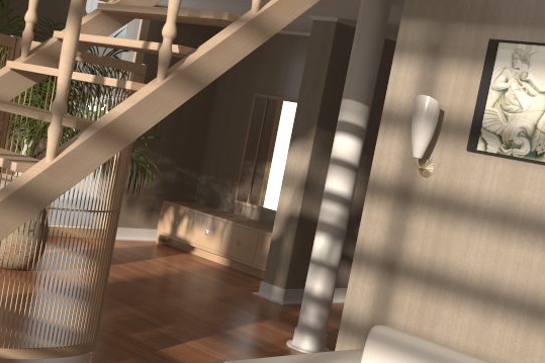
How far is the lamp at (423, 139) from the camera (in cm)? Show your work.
Opposite edges: (430, 96), (421, 175)
Real size ≈ 35.4 cm
Apparent size = √((430 − 421)² + (175 − 96)²) = 80 px
Focal length ≈ 900 px
Depth = focal length × real size ÷ apparent size = 900 × 35.4 ÷ 80 = 398.2 cm
